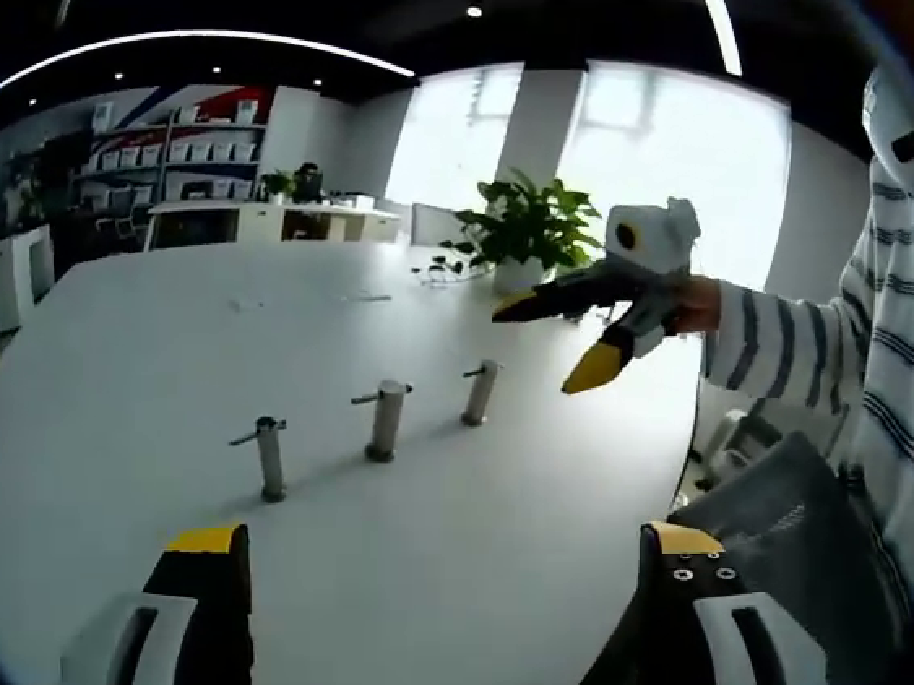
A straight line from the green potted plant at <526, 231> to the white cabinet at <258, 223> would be 245 cm long.
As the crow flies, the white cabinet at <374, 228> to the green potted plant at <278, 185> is 104 cm.
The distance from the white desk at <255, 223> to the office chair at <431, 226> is 165 cm.
